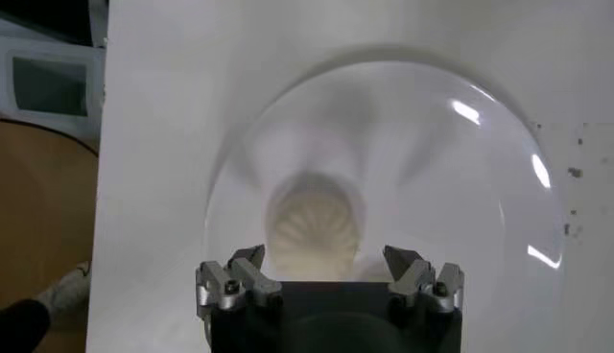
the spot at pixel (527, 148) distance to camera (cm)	26.7
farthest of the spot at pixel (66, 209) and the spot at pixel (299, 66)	spot at pixel (66, 209)
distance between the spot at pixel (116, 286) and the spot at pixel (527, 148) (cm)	38.5
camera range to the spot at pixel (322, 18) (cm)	28.2
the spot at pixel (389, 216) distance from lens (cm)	29.0
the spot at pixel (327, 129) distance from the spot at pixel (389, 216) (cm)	9.8
